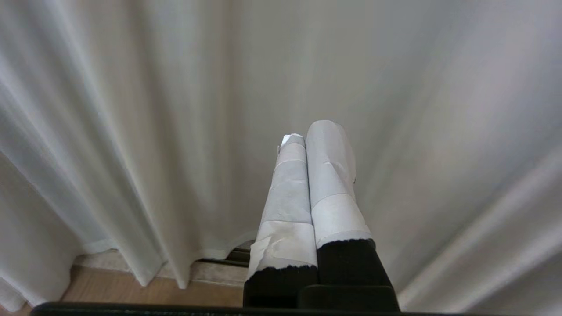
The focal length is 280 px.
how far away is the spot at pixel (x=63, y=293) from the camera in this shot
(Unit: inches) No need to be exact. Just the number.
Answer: 36
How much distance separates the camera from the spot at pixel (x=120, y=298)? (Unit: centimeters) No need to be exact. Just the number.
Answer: 90
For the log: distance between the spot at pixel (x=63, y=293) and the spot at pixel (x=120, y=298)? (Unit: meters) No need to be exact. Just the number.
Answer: 0.19
